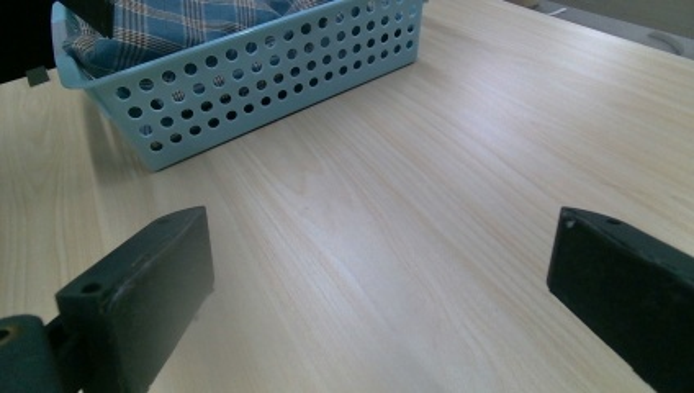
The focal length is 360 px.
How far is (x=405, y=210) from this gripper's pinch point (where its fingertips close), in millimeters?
121

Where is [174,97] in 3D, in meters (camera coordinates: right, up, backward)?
(-0.122, 0.070, -0.251)

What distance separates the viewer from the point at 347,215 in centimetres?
23.1

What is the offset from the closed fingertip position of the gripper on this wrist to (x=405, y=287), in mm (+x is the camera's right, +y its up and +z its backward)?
(23, -43, -81)

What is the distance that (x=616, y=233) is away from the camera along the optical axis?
0.07m

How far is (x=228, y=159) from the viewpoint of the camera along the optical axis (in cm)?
28.1

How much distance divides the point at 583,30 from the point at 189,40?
391 mm

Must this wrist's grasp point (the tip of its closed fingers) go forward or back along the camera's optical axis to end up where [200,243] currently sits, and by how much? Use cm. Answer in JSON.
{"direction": "back", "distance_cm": 4.0}

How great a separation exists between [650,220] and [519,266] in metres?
0.09

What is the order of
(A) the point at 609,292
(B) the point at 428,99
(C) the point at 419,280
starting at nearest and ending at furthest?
(A) the point at 609,292, (C) the point at 419,280, (B) the point at 428,99

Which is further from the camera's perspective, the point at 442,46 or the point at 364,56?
the point at 442,46

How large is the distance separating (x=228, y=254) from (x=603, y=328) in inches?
7.53

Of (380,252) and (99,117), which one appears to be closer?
(380,252)

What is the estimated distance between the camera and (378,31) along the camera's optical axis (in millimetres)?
305

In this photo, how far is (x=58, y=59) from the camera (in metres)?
0.24

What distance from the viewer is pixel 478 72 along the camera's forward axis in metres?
0.33

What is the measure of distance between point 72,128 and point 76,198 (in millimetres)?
107

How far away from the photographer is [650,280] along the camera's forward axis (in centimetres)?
6.6

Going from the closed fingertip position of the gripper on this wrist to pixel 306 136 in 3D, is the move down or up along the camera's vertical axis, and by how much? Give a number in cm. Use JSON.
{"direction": "up", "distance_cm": 5.5}

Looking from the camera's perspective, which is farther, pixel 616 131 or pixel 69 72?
pixel 616 131

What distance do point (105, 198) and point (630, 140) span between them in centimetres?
38.8

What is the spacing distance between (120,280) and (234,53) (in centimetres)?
23.5

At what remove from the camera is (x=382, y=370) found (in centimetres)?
16.6

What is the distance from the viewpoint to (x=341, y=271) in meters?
0.20

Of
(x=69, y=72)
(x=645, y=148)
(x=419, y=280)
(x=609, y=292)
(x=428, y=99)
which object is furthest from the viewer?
(x=428, y=99)

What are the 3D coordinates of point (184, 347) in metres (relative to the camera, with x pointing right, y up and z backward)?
(-0.084, -0.078, -0.182)

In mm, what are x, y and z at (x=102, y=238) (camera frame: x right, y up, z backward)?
(-164, -28, -237)
